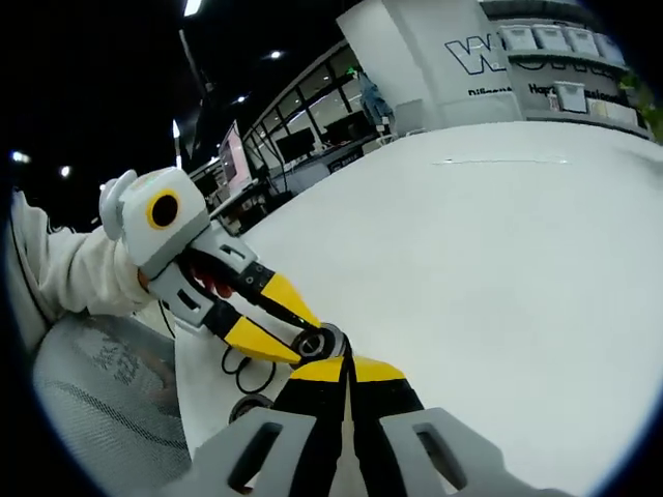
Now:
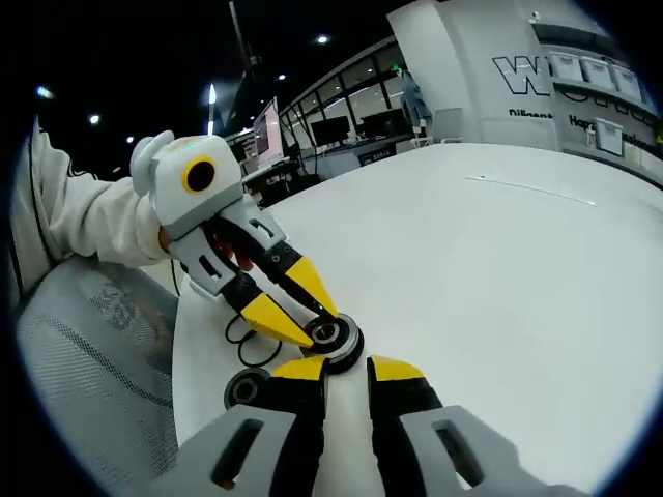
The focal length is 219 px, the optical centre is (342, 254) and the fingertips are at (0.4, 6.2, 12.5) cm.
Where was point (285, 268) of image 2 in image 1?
[260, 288]
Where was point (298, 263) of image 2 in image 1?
[272, 280]
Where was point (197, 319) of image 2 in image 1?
[193, 356]
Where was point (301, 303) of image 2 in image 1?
[284, 320]
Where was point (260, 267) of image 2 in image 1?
[239, 292]
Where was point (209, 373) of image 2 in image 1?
[212, 406]
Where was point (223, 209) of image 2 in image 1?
[193, 240]
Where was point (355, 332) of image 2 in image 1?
[341, 339]
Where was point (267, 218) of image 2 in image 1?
[237, 242]
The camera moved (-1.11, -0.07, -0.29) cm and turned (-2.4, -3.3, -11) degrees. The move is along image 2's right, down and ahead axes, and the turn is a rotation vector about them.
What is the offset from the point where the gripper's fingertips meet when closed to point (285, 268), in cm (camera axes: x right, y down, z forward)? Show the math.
Match in image 1: (260, 288)
Lens distortion: too large to triangulate
Estimated depth ≈ 14.2 cm
Right of the camera = (x - centre x) * depth / focal length = (285 - 342) * 14.2 / 219 = -3.7 cm
Down from the camera = (y - centre y) * depth / focal length = (268 - 254) * 14.2 / 219 = 0.9 cm
Offset = (right, down, depth) - fingertips = (-3.7, 0.9, 14.2) - (0.4, 6.2, 12.5) = (-4.1, -5.3, 1.7) cm
Would closing now pinch that exact spot? no
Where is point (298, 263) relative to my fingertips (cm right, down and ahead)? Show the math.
Match in image 1: (272, 280)
Lens distortion: too large to triangulate
Estimated depth ≈ 14.8 cm
Right of the camera = (x - centre x) * depth / focal length = (298 - 342) * 14.8 / 219 = -3.0 cm
Down from the camera = (y - centre y) * depth / focal length = (263 - 254) * 14.8 / 219 = 0.6 cm
Offset = (right, down, depth) - fingertips = (-3.0, 0.6, 14.8) - (0.4, 6.2, 12.5) = (-3.4, -5.6, 2.3) cm
Would closing now pinch that exact spot? no
